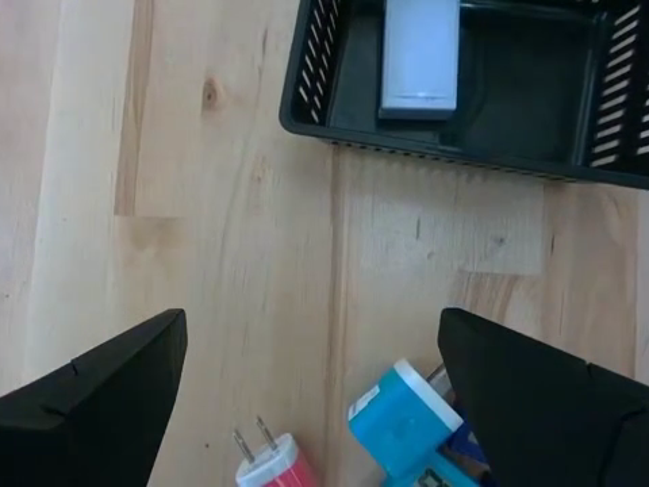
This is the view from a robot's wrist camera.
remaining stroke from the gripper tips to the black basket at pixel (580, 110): 0.13 metres.
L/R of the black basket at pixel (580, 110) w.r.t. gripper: Right.
